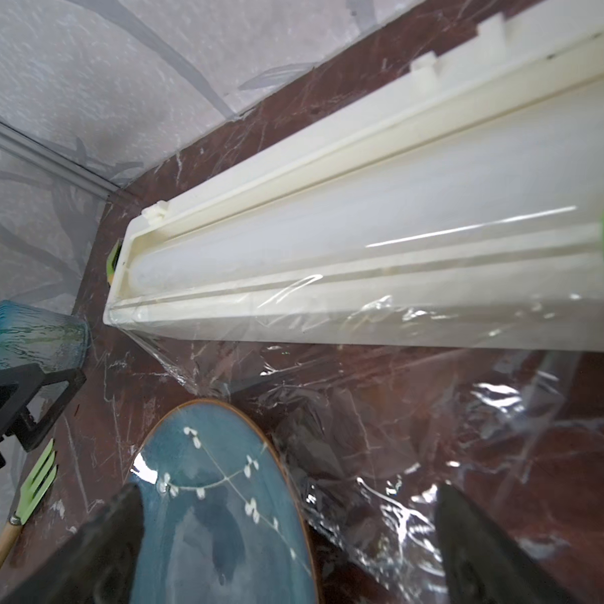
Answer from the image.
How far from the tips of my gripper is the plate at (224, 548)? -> ~167 mm
